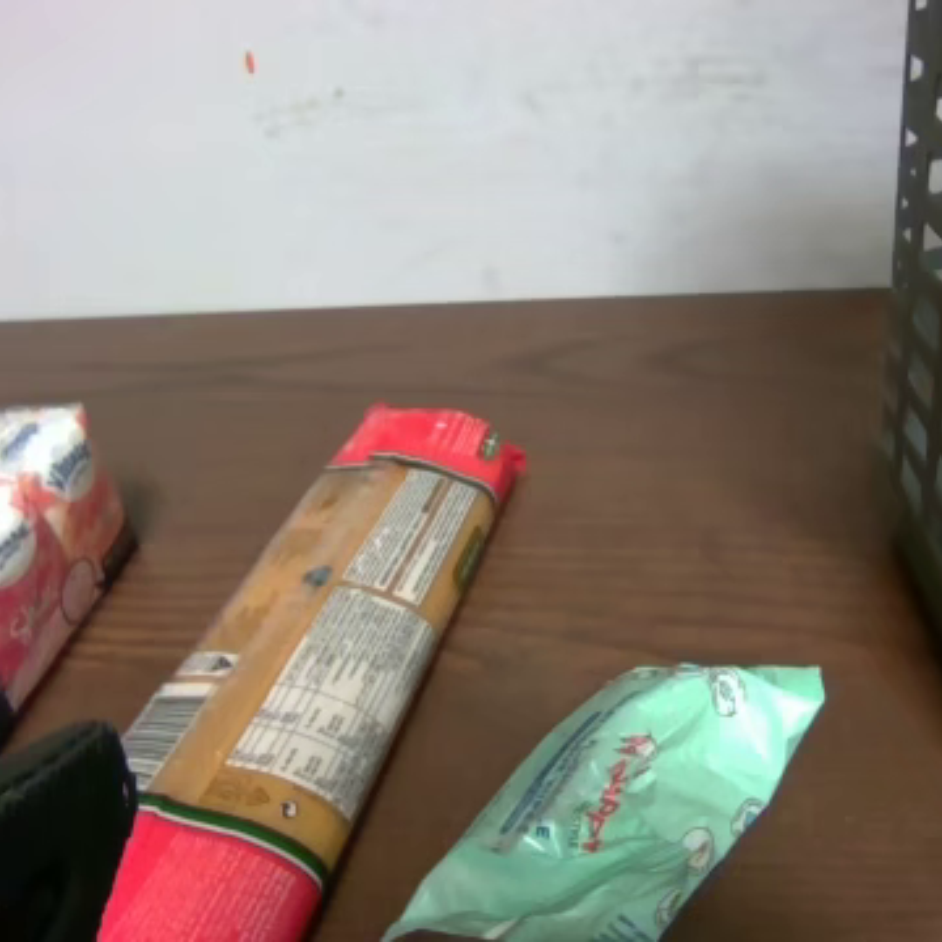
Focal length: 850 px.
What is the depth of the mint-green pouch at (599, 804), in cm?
22.6
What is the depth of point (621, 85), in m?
0.53
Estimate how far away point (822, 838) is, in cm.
26.2
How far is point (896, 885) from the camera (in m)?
0.25
